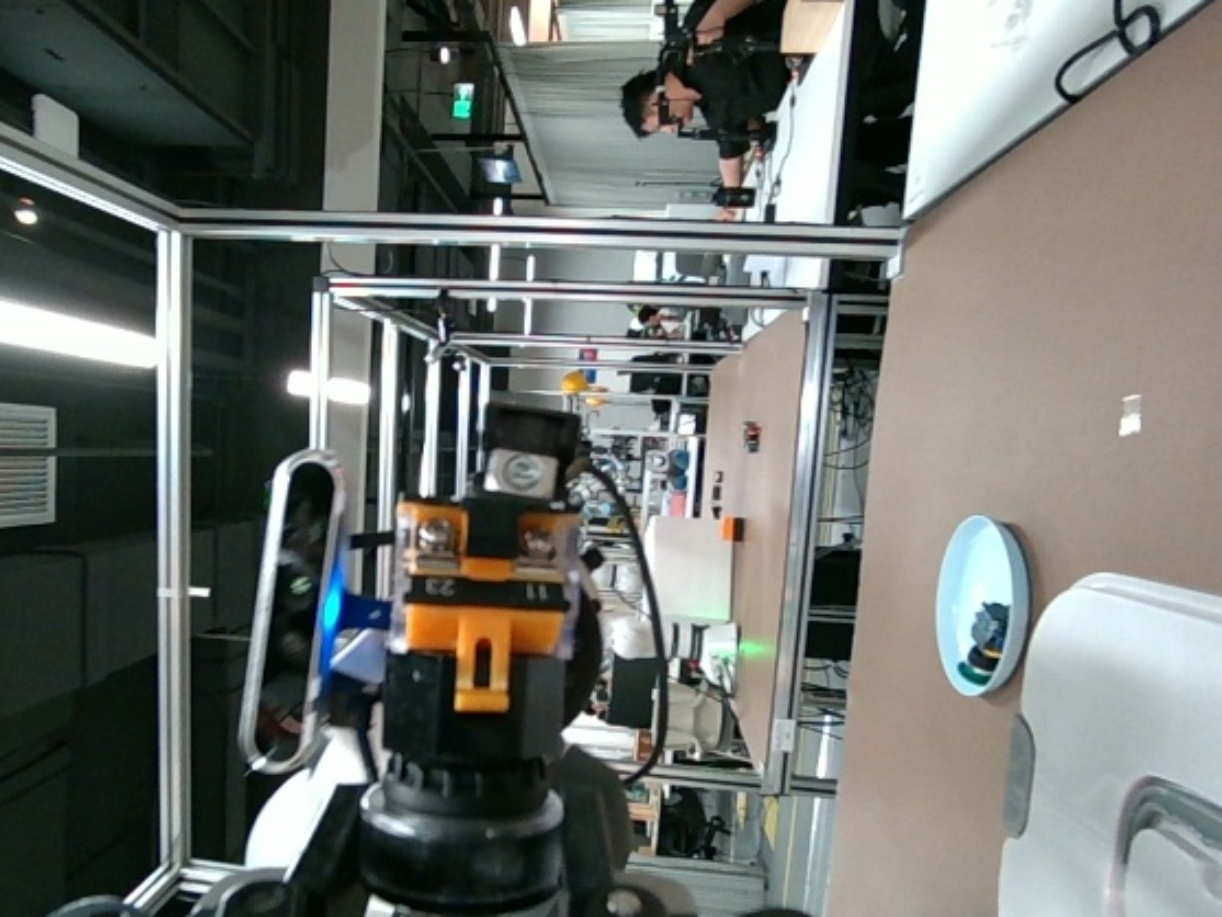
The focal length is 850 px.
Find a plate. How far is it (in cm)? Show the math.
Pixel: (986, 595)
Edge pixels: (983, 516), (983, 692)
Span in the image = 692 - 516 = 176 px
Physical span ≈ 16.8 cm
Depth = focal length · physical span / span in the image = 850 · 16.8 / 176 = 81.1 cm
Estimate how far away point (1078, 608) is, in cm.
39.1
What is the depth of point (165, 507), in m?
1.429
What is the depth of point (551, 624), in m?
0.134
